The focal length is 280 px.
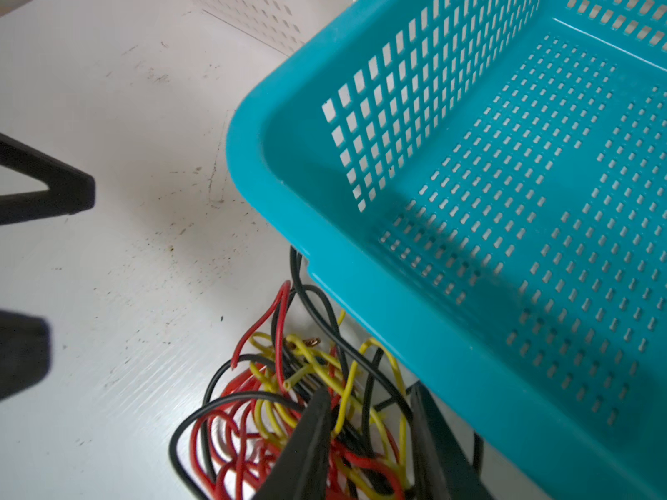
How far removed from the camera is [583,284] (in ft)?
0.532

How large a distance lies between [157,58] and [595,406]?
43.0 centimetres

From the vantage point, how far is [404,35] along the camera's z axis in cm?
13.3

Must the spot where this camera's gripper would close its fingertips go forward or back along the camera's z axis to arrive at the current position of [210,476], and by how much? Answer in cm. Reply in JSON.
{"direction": "forward", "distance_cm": 5.6}

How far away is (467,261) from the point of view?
17.9cm

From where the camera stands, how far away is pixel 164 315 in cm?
20.2

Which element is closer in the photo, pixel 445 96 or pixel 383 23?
pixel 383 23

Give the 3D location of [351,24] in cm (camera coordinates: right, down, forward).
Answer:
(0.8, -8.9, 11.6)

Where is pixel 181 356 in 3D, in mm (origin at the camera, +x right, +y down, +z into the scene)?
(-93, 62, 191)

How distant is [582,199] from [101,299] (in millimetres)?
342

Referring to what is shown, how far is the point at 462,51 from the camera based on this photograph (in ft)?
0.580

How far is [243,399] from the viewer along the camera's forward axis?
0.478 ft

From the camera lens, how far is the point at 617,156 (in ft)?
0.608

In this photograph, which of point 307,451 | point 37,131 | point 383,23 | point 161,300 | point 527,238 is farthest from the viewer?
point 37,131

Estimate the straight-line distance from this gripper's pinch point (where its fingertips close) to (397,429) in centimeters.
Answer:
8.3

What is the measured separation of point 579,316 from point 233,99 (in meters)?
0.307

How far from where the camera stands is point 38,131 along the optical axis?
0.273 m

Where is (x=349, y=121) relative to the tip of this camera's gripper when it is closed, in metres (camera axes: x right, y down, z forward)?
(-0.002, -0.111, 0.049)

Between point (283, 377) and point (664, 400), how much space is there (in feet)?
0.678

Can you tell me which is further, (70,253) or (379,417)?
(70,253)

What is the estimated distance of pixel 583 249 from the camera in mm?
169

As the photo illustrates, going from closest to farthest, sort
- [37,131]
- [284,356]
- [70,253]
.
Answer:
[284,356] → [70,253] → [37,131]

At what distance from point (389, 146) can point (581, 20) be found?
0.782ft

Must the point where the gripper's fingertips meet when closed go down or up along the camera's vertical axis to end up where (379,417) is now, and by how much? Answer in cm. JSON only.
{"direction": "down", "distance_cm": 3.9}

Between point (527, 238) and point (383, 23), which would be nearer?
point (383, 23)

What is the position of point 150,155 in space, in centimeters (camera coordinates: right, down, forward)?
(-14.6, -7.3, 24.9)

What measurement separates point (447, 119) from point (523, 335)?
0.154 m
